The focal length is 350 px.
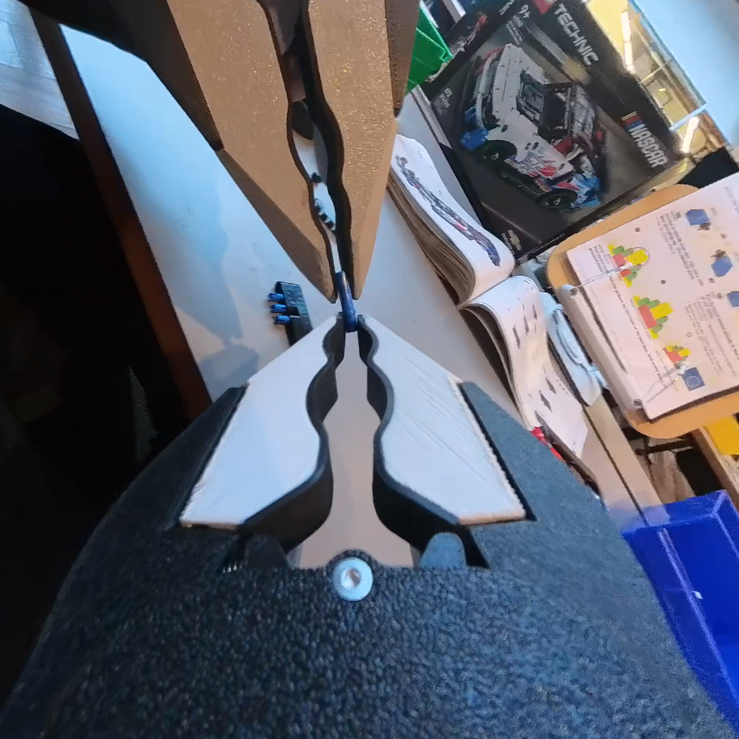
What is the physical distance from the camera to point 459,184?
628 millimetres

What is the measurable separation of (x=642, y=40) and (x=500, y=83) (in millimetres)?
6570

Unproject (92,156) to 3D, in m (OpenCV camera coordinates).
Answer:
(-0.155, -0.120, 0.185)

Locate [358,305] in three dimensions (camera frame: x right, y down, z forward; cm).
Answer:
(-1.0, -5.3, 28.3)

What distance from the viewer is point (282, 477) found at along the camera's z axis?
0.234ft

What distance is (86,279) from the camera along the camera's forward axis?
0.25 meters

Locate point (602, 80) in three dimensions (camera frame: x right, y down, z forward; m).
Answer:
(0.358, -0.448, 0.540)

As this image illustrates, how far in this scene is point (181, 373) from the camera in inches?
6.92

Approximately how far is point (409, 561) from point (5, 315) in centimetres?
29.5

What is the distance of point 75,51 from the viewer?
184 millimetres

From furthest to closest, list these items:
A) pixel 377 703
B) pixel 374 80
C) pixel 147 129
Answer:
pixel 147 129, pixel 374 80, pixel 377 703

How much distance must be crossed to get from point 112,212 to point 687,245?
2.317 feet

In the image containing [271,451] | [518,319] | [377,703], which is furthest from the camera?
[518,319]

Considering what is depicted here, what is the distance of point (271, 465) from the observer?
2.90 inches

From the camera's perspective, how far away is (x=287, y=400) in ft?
0.30

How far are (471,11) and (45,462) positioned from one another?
908 millimetres

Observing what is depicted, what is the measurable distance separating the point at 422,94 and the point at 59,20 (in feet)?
2.33

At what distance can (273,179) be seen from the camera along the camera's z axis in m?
0.11

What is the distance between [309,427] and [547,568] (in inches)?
2.06

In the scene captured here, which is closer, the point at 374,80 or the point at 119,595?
the point at 119,595

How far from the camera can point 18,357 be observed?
0.21m

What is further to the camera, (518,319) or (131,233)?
(518,319)
